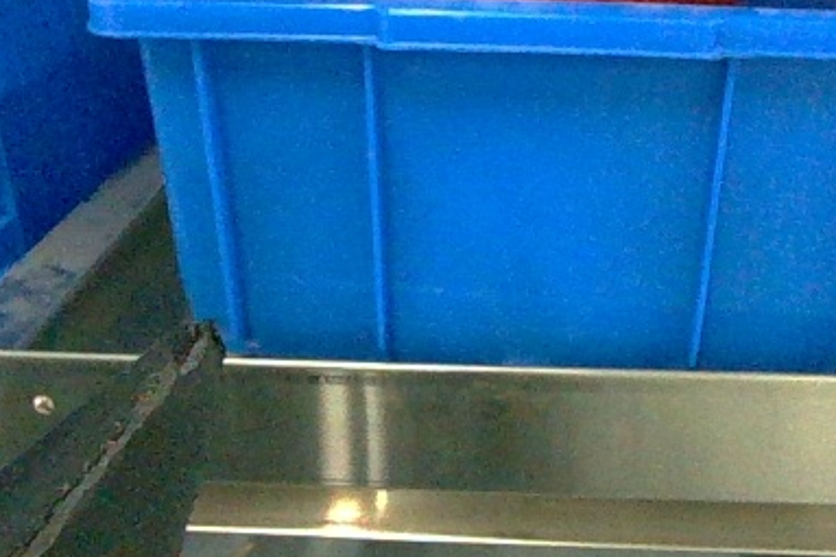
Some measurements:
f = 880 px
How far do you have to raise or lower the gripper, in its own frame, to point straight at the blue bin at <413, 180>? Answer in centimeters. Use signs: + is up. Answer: -11.4
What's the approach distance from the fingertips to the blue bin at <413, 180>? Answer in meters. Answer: 0.217
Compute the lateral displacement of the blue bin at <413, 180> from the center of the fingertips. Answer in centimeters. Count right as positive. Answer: -4.2
